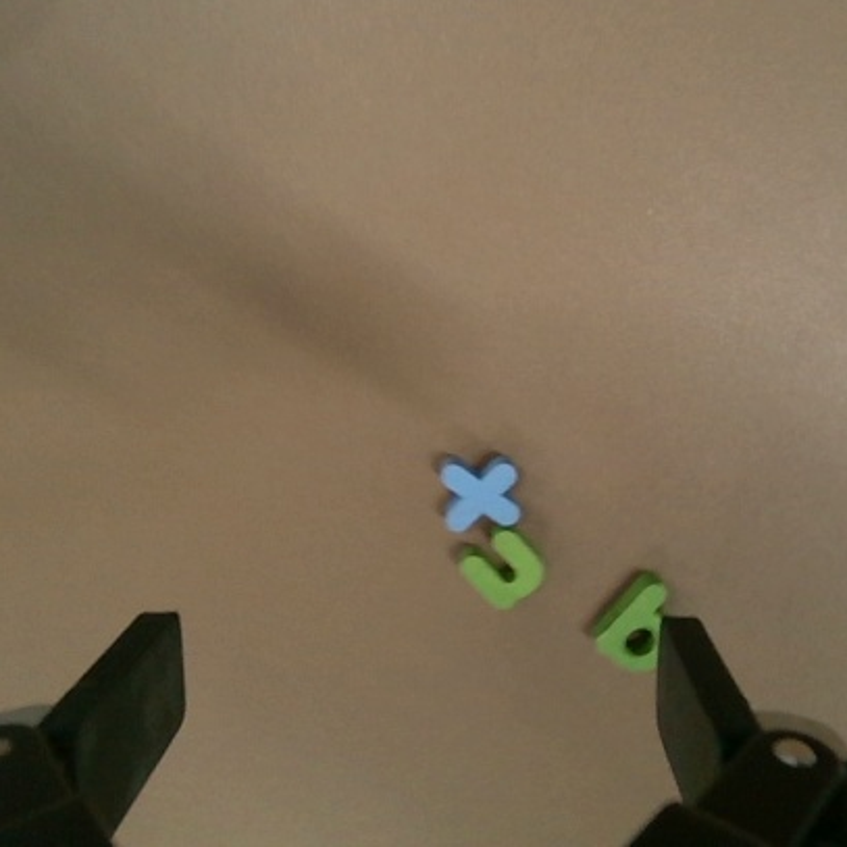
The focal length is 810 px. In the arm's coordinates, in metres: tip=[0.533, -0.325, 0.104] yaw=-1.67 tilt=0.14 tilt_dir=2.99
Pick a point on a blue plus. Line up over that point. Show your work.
Blue plus: at (479, 492)
Going straight down, the gripper lands at: (441, 475)
Gap right in the picture ≈ 0.013 m
Gap up in the picture ≈ -0.006 m
Picture right, in the arm's axes = (cos(yaw), sin(yaw)) = (cos(-1.67), sin(-1.67)) = (-0.099, -0.995)
Picture up, in the arm's axes = (-sin(yaw), cos(yaw)) = (0.995, -0.099)
Move = gap right · picture right + gap up · picture up = 0.013 · (-0.099, -0.995) + (-0.006) · (0.995, -0.099) = (-0.007, -0.012) m
Target = tip + move = (0.533, -0.325) + (-0.007, -0.012) = (0.526, -0.337) m
Distance to move = √((-0.007)² + (-0.012)²) = 0.014 m
Lined up before the move (within 0.02 m)? 0.014 < 0.02, so yes
